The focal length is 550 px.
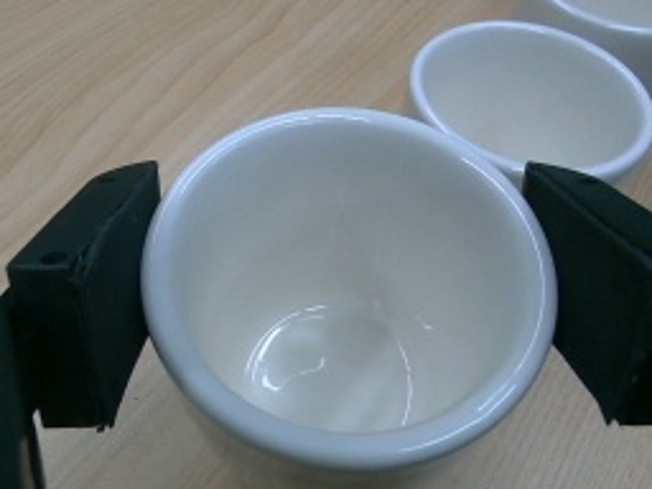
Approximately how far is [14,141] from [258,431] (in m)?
0.20

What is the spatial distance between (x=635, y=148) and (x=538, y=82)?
0.04 m

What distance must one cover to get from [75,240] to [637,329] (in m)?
0.08

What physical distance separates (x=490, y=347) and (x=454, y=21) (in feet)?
0.76

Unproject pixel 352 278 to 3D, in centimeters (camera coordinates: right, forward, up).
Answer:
(0.6, 13.5, -0.8)

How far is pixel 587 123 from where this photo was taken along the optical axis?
0.16 metres

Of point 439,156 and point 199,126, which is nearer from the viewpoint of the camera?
point 439,156

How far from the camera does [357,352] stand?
0.13 m

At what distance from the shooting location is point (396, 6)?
289 millimetres

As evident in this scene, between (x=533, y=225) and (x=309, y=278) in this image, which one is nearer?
(x=533, y=225)

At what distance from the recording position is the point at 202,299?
10.5cm

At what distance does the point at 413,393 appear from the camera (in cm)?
12.5

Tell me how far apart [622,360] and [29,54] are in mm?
269

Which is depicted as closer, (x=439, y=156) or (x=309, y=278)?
(x=439, y=156)

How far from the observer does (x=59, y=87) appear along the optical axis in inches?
9.35

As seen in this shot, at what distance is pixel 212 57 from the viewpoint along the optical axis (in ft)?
0.84

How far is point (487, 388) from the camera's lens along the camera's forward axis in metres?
0.08

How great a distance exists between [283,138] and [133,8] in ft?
0.71

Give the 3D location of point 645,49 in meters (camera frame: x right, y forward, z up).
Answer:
(0.097, 0.168, 0.059)

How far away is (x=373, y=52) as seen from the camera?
10.41 inches

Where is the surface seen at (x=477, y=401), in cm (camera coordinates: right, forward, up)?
(2.1, 7.9, -2.2)

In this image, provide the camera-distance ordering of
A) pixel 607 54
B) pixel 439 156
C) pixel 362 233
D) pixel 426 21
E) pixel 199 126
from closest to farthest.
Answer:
pixel 439 156
pixel 362 233
pixel 607 54
pixel 199 126
pixel 426 21

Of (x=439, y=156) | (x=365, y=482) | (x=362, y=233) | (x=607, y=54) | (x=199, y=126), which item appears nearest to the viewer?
(x=365, y=482)
